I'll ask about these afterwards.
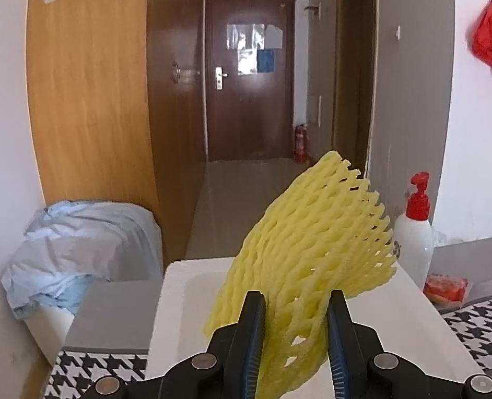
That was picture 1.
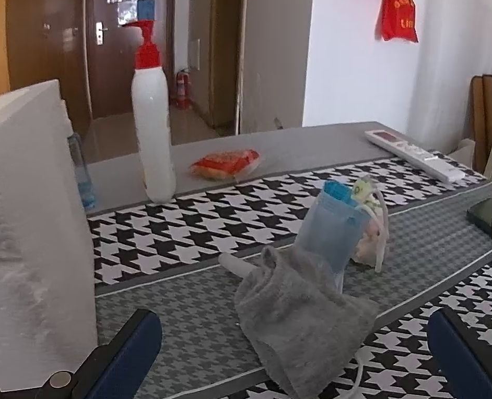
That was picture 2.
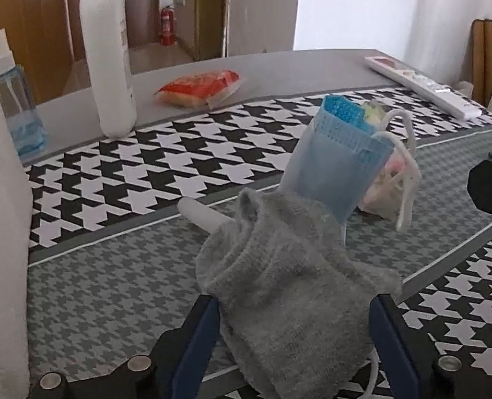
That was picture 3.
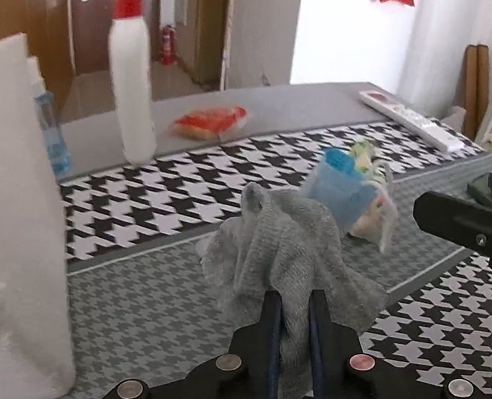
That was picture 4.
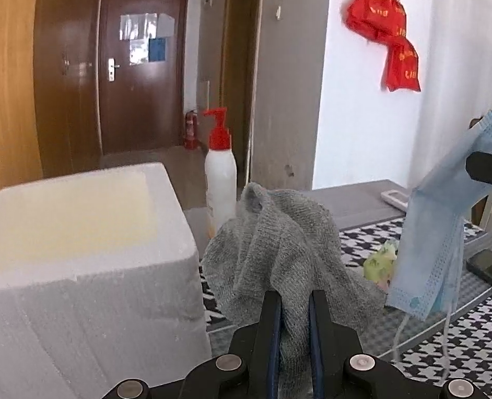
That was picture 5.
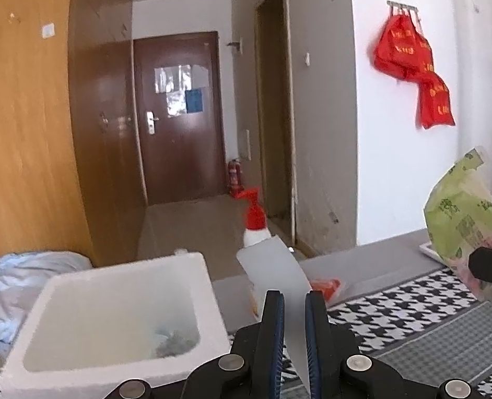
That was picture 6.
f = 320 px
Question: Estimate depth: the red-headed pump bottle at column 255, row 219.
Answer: About 0.42 m

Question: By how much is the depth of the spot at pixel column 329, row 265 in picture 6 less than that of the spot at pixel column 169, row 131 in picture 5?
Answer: 3.21 m

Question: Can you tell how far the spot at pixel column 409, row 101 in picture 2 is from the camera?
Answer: About 1.60 m

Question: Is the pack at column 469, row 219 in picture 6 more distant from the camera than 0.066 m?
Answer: Yes

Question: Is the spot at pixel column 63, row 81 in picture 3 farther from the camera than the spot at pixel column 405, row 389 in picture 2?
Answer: Yes

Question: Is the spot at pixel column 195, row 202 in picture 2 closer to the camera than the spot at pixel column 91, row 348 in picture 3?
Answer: No

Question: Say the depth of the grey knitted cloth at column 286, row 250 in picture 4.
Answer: About 0.12 m

